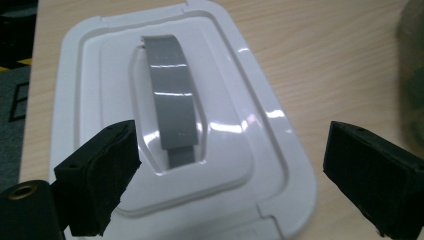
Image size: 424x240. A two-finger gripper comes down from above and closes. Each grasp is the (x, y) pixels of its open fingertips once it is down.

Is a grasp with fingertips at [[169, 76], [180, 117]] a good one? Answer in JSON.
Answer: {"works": false, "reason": "too_narrow"}

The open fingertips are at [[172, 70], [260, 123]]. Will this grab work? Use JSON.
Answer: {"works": false, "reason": "finger_hits_object"}

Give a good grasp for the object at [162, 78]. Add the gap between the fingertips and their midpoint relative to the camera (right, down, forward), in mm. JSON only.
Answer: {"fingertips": [[143, 108], [207, 95]], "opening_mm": 49, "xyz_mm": [-27, -14, 162]}

